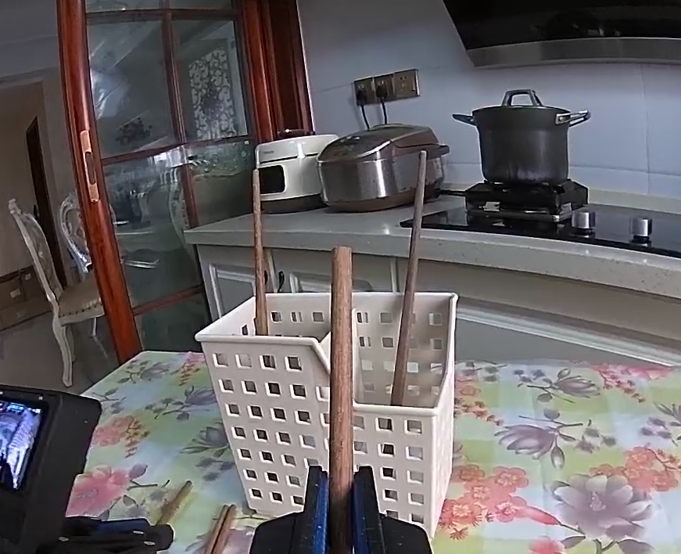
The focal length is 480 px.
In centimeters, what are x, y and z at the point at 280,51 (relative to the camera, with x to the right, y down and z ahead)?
(-22.2, -87.3, 170.0)

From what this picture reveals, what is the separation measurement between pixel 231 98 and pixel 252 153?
0.759ft

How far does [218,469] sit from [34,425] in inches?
8.70

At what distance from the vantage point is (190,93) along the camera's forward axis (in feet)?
5.137

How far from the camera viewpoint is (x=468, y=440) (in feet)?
1.287

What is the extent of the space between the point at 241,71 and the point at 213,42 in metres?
0.162

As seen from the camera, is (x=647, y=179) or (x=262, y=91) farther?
(x=262, y=91)

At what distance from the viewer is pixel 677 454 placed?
320 mm

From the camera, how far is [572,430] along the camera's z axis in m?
0.383

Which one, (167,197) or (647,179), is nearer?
(647,179)

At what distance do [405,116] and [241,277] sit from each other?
0.716 metres

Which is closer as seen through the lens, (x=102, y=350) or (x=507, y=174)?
(x=507, y=174)

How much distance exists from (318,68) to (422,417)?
166.7 centimetres

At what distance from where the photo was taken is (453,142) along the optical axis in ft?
4.523

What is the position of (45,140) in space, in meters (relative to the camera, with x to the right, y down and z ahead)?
(-3.107, -1.609, 4.363)

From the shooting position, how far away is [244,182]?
1.779 meters

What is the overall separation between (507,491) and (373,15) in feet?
5.003

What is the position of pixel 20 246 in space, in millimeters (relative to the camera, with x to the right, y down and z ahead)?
(-3810, -542, 4899)

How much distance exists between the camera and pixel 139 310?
151.2 centimetres

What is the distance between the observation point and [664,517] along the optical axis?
25.7 centimetres

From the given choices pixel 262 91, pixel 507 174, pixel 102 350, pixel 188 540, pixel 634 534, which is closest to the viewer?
pixel 634 534

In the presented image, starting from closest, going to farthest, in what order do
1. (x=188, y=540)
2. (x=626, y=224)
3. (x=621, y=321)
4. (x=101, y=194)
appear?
(x=188, y=540) < (x=621, y=321) < (x=626, y=224) < (x=101, y=194)

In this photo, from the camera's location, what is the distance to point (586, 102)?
106.1 cm
